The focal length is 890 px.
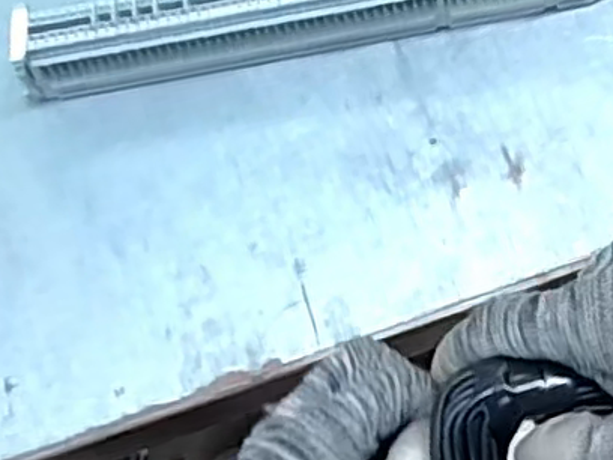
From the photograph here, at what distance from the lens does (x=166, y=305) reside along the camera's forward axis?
21.19 inches

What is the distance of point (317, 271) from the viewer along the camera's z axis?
531mm

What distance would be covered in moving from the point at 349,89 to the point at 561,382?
0.343m

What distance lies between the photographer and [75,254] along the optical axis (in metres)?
0.565

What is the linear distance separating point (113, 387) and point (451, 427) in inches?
11.46

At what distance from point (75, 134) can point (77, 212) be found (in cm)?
5.7

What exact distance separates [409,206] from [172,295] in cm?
15.1

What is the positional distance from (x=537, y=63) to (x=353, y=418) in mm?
333

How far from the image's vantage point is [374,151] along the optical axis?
0.554 m

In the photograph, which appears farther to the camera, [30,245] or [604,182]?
[30,245]

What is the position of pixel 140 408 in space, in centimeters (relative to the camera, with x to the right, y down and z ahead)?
(-9.3, 10.1, 51.9)

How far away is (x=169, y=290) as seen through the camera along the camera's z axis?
0.541 meters

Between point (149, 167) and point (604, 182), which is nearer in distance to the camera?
point (604, 182)

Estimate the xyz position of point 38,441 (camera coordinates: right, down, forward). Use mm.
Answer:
(-149, 118, 522)

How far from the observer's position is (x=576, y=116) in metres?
0.538

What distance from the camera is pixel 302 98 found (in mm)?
587

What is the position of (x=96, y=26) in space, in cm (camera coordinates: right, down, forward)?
(-12.9, -12.8, 57.2)

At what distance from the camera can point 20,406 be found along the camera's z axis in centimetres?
53.0

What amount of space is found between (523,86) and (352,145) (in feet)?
0.380

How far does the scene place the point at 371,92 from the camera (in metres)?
0.574

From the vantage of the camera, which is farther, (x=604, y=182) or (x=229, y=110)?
(x=229, y=110)
